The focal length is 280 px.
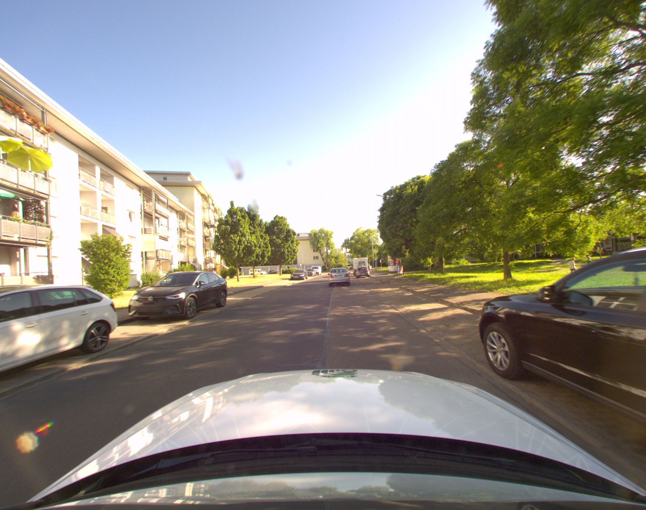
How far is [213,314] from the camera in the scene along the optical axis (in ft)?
36.1

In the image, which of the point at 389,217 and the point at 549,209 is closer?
the point at 549,209

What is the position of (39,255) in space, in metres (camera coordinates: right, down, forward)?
(-18.22, 0.03, 18.52)

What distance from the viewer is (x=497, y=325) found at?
3666 millimetres

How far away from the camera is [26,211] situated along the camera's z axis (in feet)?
56.6

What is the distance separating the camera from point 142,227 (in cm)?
3317

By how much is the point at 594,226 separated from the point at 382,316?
12818 mm

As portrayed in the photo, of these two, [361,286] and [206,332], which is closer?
[206,332]

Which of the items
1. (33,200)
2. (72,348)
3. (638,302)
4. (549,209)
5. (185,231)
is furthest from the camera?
(185,231)

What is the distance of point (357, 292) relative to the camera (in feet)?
53.2

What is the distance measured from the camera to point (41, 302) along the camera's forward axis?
16.4 feet

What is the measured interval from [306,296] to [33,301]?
11270 mm

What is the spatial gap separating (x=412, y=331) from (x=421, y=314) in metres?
2.31

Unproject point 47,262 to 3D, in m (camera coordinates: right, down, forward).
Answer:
(-16.58, 0.48, 17.32)

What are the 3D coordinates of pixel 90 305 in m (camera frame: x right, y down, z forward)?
(-4.83, 1.05, 5.93)

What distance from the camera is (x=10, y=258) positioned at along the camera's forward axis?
55.2 ft

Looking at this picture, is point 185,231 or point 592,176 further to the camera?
point 185,231

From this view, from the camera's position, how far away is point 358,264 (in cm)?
4312

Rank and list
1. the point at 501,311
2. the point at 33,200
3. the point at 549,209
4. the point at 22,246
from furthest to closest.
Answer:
the point at 33,200 → the point at 22,246 → the point at 549,209 → the point at 501,311

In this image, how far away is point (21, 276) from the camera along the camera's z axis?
14.9m

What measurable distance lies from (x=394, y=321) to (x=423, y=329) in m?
1.14

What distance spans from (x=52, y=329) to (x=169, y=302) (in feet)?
13.2

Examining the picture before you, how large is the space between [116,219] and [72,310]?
27.9 meters
